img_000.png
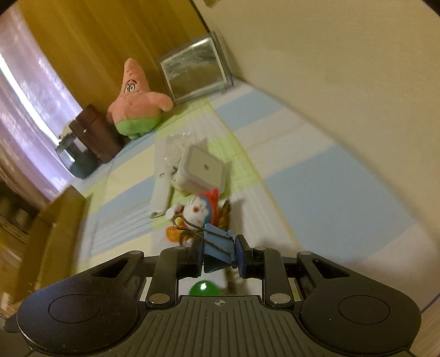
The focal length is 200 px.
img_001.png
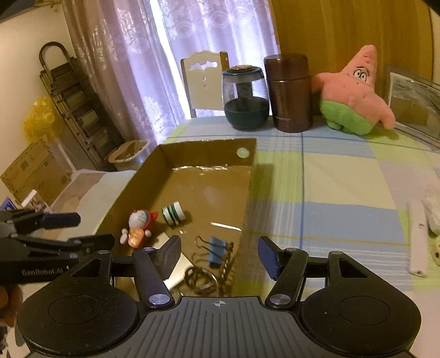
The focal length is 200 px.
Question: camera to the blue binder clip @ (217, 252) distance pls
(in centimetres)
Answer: 26.8

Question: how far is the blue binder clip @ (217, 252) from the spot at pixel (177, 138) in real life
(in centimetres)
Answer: 40.0

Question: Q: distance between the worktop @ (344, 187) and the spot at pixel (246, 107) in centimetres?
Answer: 31.0

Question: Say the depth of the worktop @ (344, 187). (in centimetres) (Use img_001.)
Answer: 31.4

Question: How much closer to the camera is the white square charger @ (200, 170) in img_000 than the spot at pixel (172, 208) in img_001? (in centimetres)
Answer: 5.9

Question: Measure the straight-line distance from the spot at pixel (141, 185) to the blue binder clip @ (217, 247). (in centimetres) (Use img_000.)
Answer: 32.5

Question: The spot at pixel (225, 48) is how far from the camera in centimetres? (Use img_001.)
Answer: 115.3

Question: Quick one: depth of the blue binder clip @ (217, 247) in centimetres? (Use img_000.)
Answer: 12.2

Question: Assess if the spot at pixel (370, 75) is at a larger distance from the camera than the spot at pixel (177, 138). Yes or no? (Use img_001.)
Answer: no

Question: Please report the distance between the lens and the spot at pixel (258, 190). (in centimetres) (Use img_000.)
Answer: 25.9

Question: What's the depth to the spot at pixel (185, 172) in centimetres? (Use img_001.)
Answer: 43.7

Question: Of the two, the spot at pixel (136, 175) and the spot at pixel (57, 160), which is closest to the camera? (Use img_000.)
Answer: spot at pixel (136, 175)

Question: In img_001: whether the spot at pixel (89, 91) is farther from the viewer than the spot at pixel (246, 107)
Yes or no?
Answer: yes

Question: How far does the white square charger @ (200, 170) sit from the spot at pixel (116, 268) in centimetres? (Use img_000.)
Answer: 19.9

